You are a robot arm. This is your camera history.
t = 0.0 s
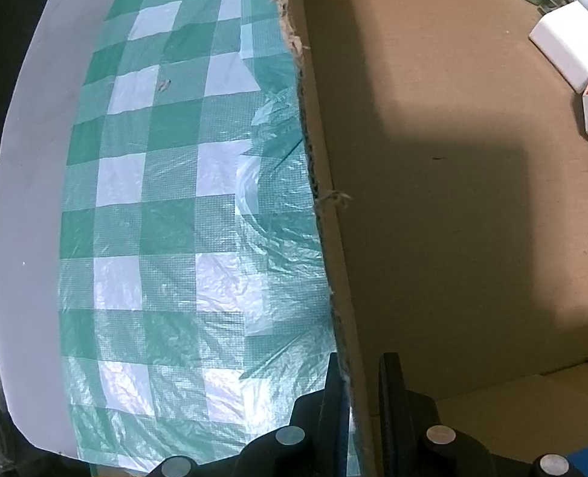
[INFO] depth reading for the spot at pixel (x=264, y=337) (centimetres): 17.9
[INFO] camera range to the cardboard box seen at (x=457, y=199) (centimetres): 17.0
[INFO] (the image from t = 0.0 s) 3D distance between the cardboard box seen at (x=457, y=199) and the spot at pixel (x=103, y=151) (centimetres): 20.7
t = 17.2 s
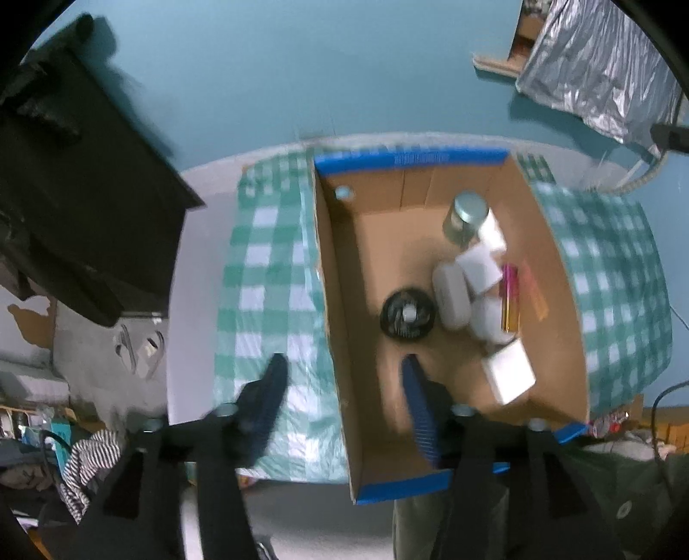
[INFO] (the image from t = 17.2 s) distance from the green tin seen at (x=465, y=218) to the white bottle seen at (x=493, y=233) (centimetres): 5.5
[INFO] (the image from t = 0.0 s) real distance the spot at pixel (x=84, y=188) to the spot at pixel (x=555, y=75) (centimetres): 29.8
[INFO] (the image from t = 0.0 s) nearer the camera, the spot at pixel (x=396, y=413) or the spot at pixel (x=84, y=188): spot at pixel (x=396, y=413)
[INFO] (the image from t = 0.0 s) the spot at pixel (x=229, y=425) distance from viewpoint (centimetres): 17.6
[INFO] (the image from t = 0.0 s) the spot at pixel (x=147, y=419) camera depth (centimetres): 18.2
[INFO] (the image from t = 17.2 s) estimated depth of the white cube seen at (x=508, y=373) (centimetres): 23.8
